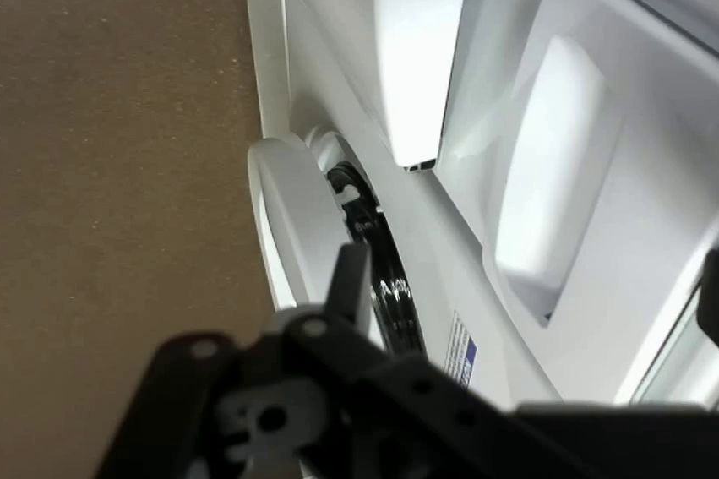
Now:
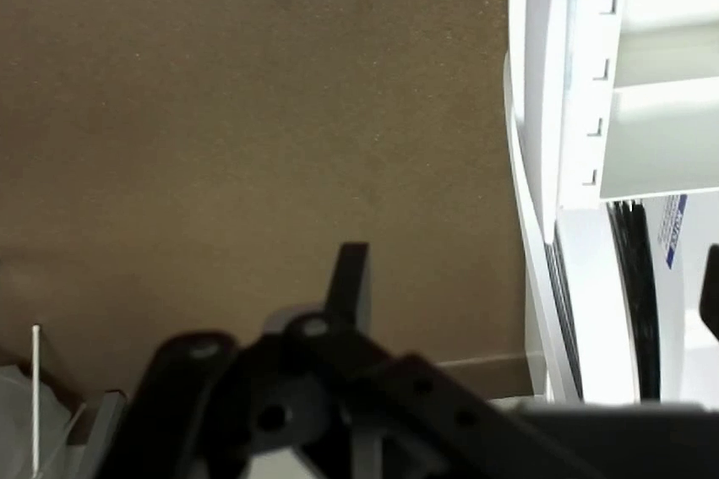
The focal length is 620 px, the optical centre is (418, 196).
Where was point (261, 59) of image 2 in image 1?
out of view
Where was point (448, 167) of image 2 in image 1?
[188, 250]
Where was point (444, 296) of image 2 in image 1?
hidden
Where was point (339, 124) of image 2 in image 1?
[41, 213]
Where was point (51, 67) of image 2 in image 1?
out of view
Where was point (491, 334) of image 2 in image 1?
hidden
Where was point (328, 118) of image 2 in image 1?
[25, 207]
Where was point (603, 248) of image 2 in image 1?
hidden
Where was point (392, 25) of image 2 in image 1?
[106, 96]
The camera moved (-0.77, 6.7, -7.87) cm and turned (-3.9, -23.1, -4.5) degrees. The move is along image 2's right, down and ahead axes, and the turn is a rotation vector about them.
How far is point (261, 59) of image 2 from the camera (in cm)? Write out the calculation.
Same point in image 1: out of view, so can't triangulate
Depth by eye: about 115.8 cm
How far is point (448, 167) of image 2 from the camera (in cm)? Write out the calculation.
Same point in image 1: (188, 250)
Lens distortion: small
Corrected for the turn = (188, 250) rotated by (3.9, 23.1, 4.5) degrees = (446, 198)
Disparity in y = 198 - 167 = 31 px
Pixels from centre = 198 - 196 = 2 px
Depth = (focal length * move down - pixels from centre * move ahead) / disparity = (620 * 6.7 - 2 * (-7.87)) / 31 = (4154 - (-15.74)) / 31 = 4169.74 / 31 = 134.5 cm
